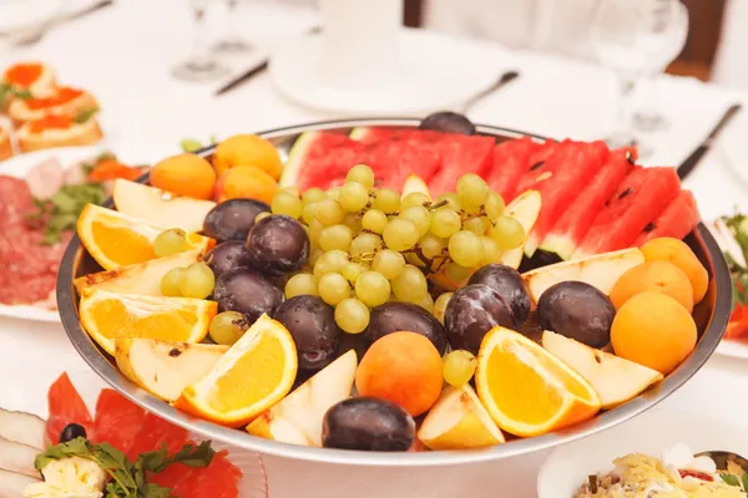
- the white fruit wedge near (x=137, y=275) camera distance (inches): 27.2
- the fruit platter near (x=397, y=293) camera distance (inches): 25.8
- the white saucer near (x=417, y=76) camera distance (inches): 43.3
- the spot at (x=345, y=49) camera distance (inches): 41.4
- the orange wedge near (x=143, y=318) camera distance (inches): 25.7
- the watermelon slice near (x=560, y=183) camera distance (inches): 29.5
